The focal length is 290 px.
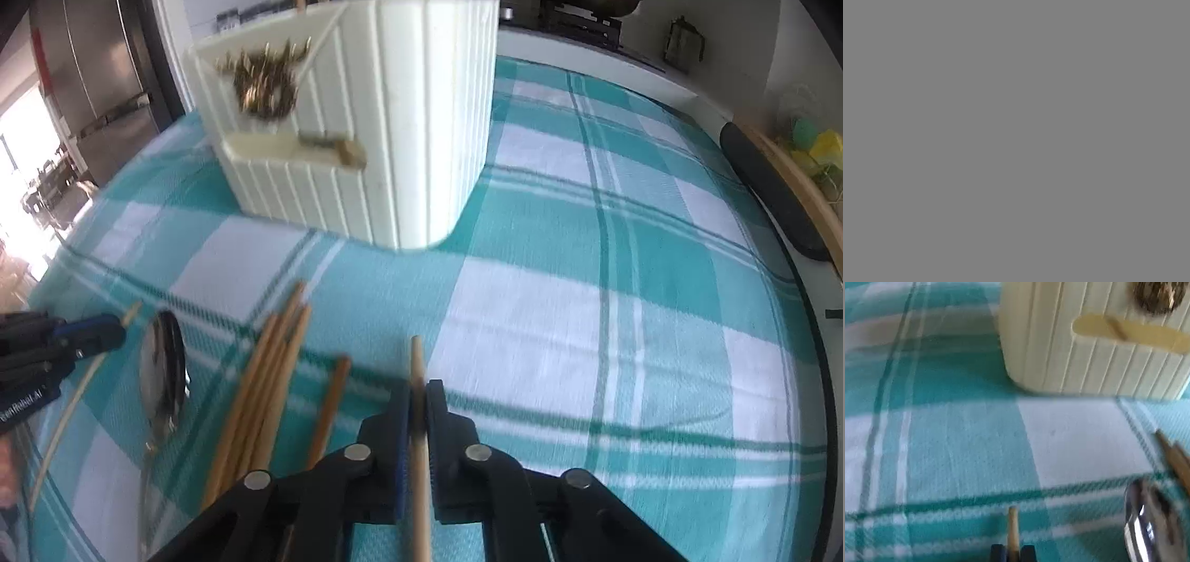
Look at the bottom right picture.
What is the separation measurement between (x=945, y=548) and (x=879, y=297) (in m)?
0.36

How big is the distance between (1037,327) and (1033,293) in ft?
0.07

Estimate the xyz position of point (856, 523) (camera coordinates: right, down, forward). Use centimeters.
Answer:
(-8.2, 4.8, 12.3)

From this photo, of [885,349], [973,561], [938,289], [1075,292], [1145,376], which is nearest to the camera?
[973,561]

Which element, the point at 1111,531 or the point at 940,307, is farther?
the point at 940,307

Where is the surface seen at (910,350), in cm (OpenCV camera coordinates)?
(-9.2, -6.7, 23.7)

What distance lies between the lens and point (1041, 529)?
0.13 metres

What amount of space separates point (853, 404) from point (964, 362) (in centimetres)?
9.2

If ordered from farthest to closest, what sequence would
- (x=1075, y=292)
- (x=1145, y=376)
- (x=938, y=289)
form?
(x=938, y=289), (x=1145, y=376), (x=1075, y=292)

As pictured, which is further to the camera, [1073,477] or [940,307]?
[940,307]

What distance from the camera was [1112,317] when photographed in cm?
16.4

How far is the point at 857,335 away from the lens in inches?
10.21

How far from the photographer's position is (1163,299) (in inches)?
5.93

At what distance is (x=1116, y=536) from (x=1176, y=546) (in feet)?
0.11

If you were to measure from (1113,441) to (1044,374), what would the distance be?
0.211 ft

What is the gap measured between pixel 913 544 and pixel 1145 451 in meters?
0.15

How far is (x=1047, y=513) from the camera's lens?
0.457 feet

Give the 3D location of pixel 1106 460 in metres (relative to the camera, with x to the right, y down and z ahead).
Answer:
(0.055, 0.022, 0.169)

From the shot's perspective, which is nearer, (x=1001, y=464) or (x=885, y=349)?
(x=1001, y=464)

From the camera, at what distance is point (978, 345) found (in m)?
0.25

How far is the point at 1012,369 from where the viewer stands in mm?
206

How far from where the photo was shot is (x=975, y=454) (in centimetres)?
16.2

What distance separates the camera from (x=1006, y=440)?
171 mm
